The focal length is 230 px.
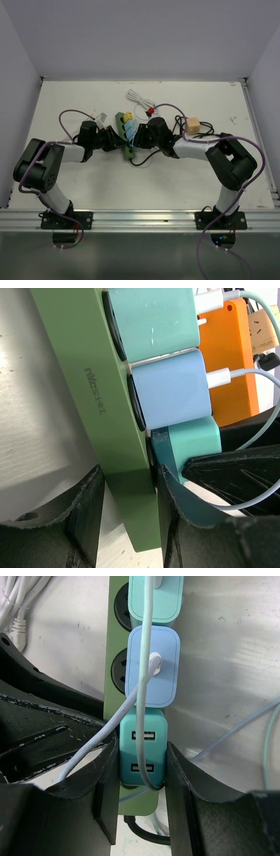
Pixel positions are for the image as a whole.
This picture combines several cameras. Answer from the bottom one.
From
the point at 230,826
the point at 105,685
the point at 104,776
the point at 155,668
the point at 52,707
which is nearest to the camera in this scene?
the point at 230,826

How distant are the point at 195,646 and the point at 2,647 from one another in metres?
0.148

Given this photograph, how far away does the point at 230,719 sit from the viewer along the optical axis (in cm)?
16.6

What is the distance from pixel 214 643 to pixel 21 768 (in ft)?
0.544

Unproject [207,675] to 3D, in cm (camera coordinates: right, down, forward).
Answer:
(5.2, -3.1, 17.4)

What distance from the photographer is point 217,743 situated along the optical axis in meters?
0.172

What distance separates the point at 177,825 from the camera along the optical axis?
92 mm

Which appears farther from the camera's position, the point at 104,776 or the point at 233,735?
the point at 233,735

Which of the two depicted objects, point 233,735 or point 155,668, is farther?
point 233,735

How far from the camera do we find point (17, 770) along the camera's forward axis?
6.29 inches

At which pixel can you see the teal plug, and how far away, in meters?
(155, 751), 0.133 meters

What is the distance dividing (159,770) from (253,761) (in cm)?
7.2

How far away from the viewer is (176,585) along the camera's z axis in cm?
12.9

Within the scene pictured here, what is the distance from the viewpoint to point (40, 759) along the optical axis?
0.163m

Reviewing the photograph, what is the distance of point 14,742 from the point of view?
0.509 ft

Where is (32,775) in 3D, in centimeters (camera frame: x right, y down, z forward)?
(-7.5, 4.1, 15.9)

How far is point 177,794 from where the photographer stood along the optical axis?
0.092 m

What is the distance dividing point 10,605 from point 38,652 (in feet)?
0.205
